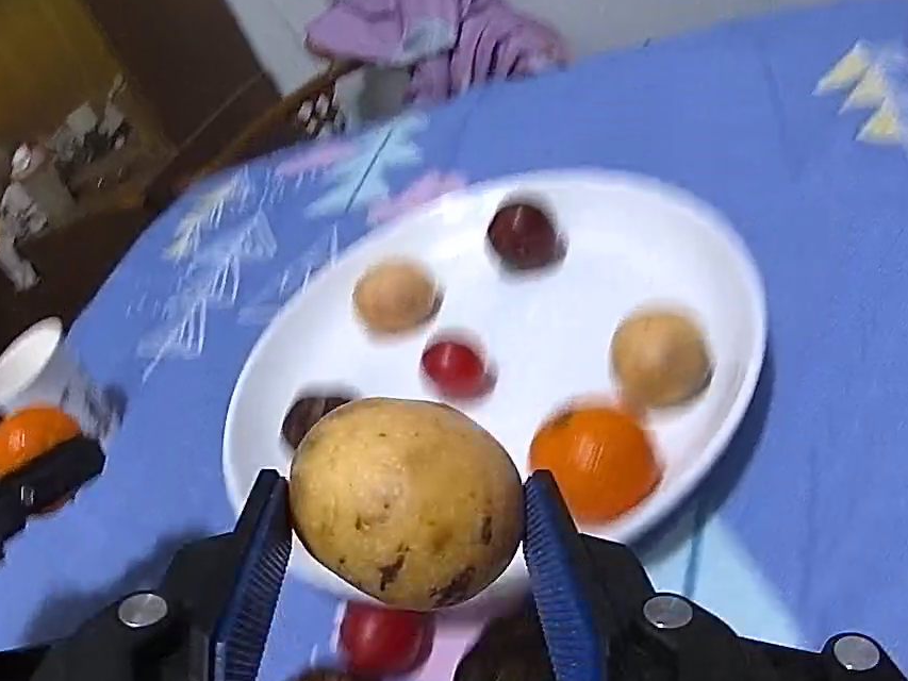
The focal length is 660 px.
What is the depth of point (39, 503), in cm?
19.8
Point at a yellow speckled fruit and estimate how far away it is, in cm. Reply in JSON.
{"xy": [406, 501], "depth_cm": 10.5}
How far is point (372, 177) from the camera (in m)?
0.543
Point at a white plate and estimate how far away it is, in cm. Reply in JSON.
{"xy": [736, 256], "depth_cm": 26.0}
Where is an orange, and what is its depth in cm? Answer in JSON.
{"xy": [28, 437], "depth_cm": 21.9}
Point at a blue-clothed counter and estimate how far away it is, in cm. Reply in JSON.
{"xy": [885, 501], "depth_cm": 18.6}
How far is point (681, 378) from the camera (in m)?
0.238
